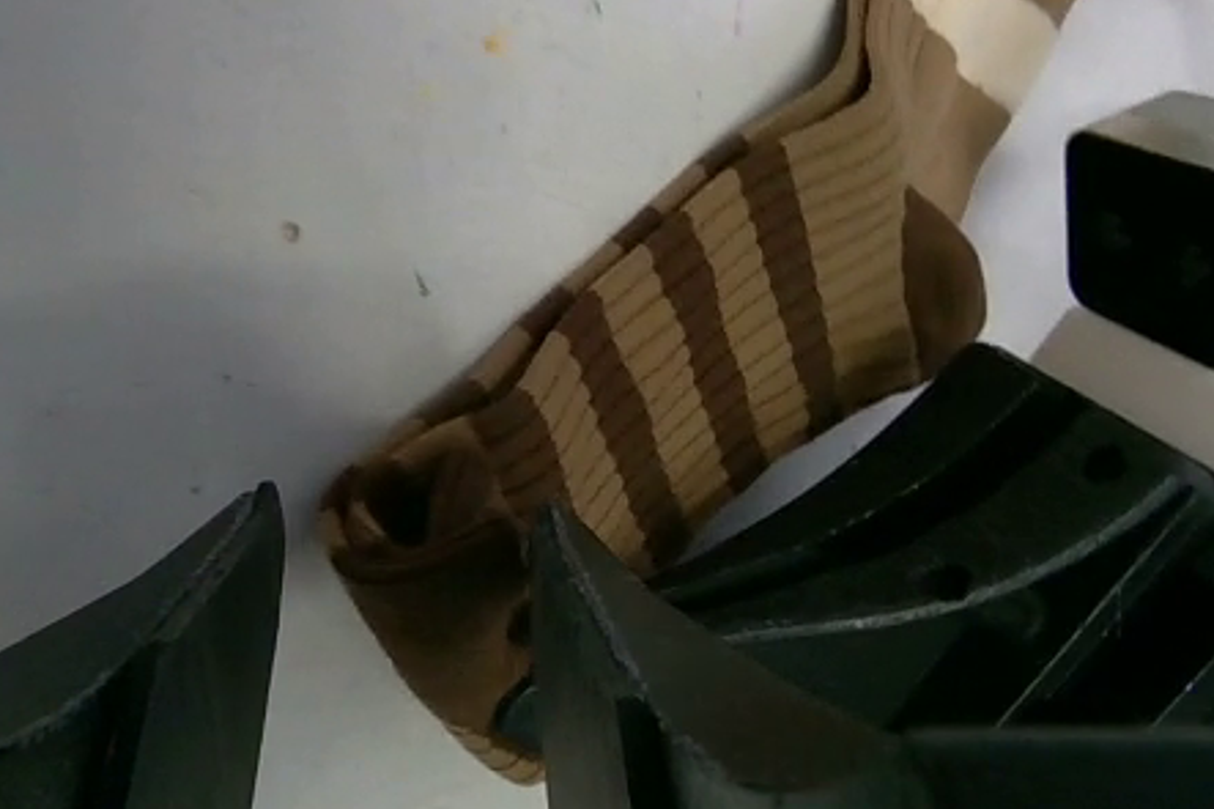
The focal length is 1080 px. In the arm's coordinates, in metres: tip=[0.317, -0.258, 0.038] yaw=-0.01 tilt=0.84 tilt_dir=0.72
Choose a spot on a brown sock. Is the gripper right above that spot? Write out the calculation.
Brown sock: at (796, 278)
Going straight down, the gripper lands at: (304, 459)
Error right in the picture ~ 0.108 m
Error up in the picture ~ 0.014 m
Picture right, in the arm's axes = (cos(yaw), sin(yaw)) = (cos(-0.01), sin(-0.01)) = (1.000, -0.010)
Picture up, in the arm's axes = (-sin(yaw), cos(yaw)) = (0.010, 1.000)
Move = error right * picture right + error up * picture up = 0.108 * (1.000, -0.010) + 0.014 * (0.010, 1.000) = (0.108, 0.013) m
Target = tip + move = (0.317, -0.258) + (0.108, 0.013) = (0.425, -0.245) m
Distance to move = sqrt(0.108**2 + 0.013**2) = 0.109 m
Lined up (within 0.02 m)? 0.109 >= 0.02, so no
